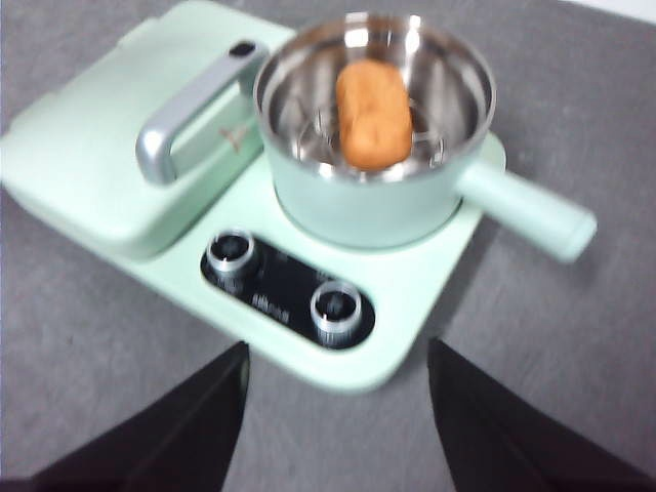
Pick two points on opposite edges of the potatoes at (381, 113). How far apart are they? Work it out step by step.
Actual size ≈ 4.9 cm
Edge pixels: (337, 117), (410, 111)
Size in the image = √((410 − 337)² + (117 − 111)²) = 73 px
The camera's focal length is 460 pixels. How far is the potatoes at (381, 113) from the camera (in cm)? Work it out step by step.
Distance = focal length × actual size / size in the image = 460 × 4.9 / 73 = 30.9 cm
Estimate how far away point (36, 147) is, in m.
0.354
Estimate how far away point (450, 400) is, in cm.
10.0
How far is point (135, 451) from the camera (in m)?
0.073
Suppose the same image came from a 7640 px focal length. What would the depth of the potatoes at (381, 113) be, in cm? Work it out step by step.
Distance = focal length × actual size / size in the image = 7640 × 4.9 / 73 = 512.8 cm
